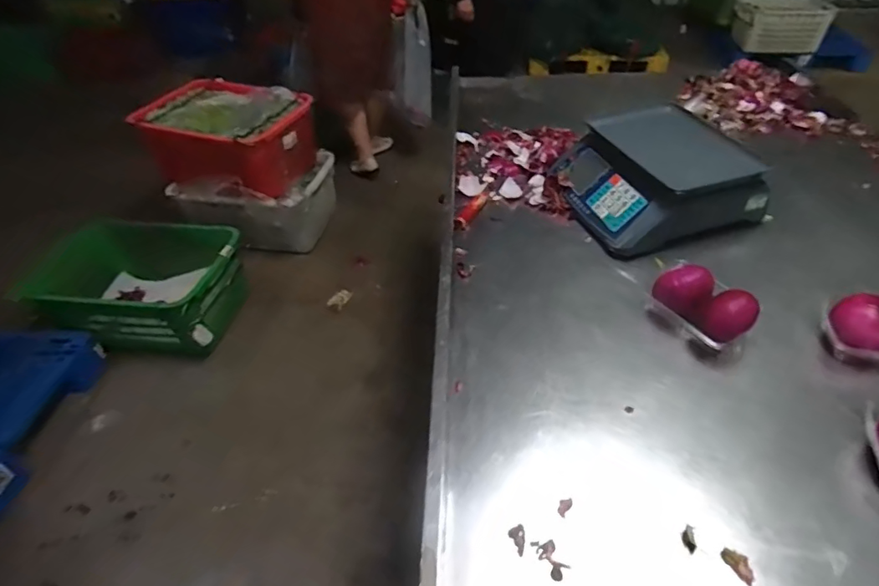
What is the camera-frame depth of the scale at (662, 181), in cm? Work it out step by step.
Edges: (575, 218), (765, 165)
Real span parallel to the image plane ~ 42.8 cm
Span in the image = sqrt((765 - 575)**2 + (218 - 165)**2) = 197 px
Focal length ~ 510 px
Distance = focal length * real span / span in the image = 510 * 42.8 / 197 = 110.8 cm
